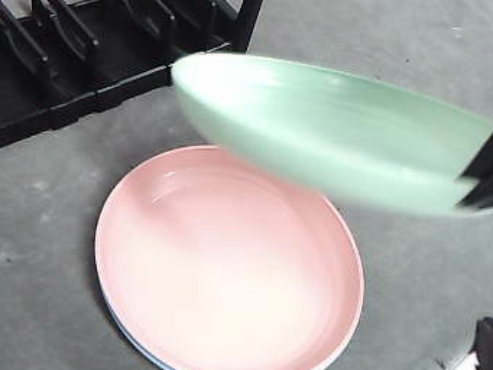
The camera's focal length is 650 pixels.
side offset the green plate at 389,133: Right 9.0 centimetres.
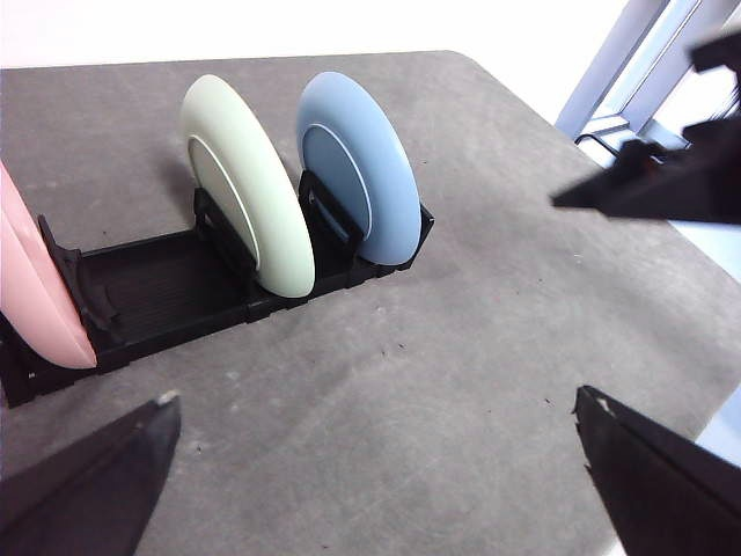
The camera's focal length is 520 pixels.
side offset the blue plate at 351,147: Left 2.5 centimetres.
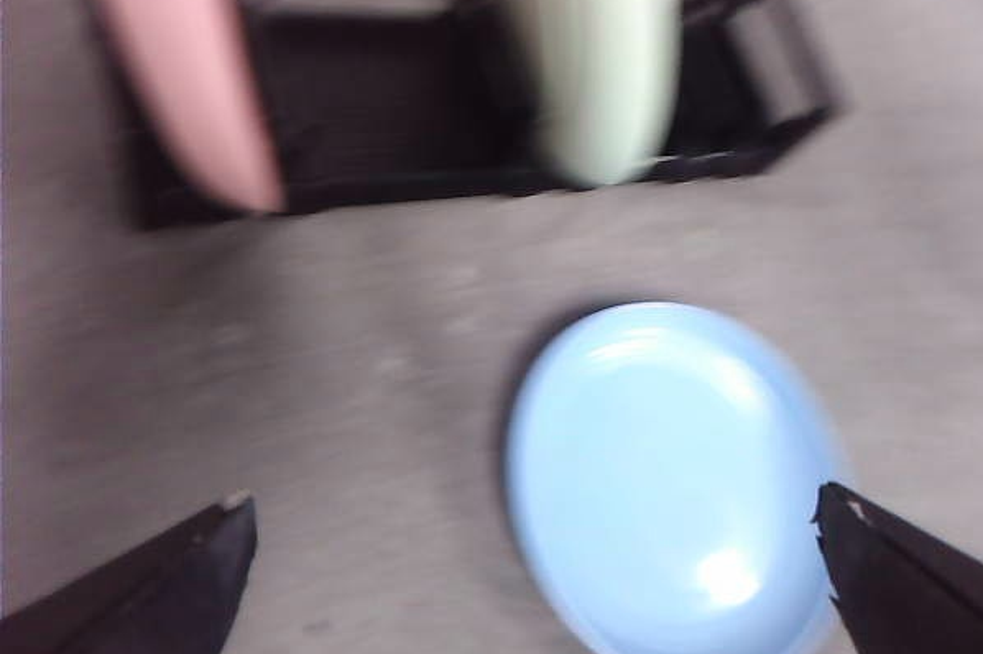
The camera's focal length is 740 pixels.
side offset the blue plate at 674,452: Right 7.5 centimetres.
